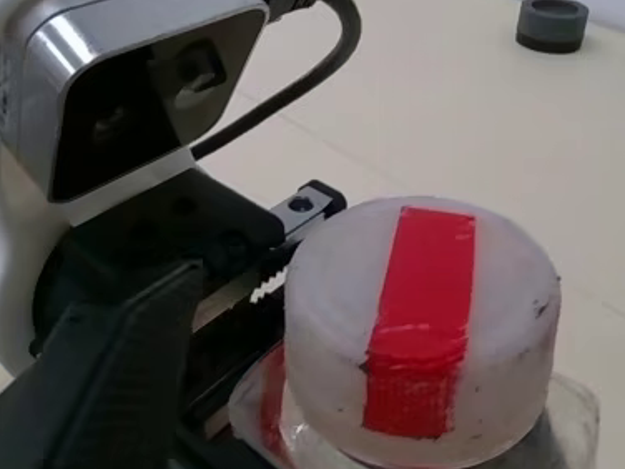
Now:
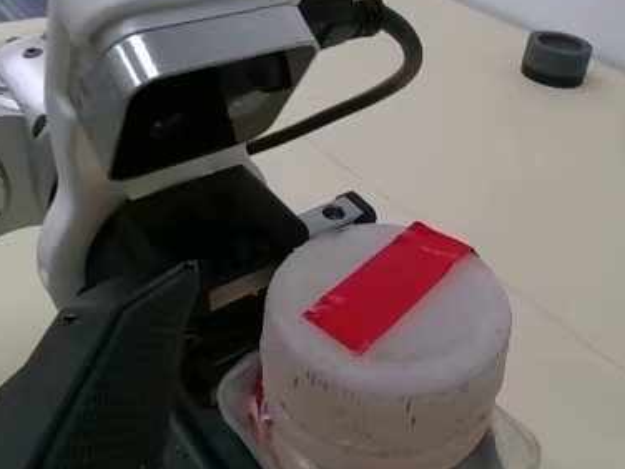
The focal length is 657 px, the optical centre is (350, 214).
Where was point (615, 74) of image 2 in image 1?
[616, 35]
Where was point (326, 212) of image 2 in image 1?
moved
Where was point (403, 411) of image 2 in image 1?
moved
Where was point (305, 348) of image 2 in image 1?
moved
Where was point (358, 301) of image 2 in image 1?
moved
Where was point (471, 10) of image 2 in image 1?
out of view
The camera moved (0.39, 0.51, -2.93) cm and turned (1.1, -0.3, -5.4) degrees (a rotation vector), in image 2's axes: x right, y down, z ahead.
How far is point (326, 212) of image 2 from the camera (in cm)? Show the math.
Match in image 1: it moved, so can't triangulate
Depth by eye ≈ 18.3 cm
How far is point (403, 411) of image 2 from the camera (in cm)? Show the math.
Match in image 1: it moved, so can't triangulate
Depth by eye ≈ 9.2 cm
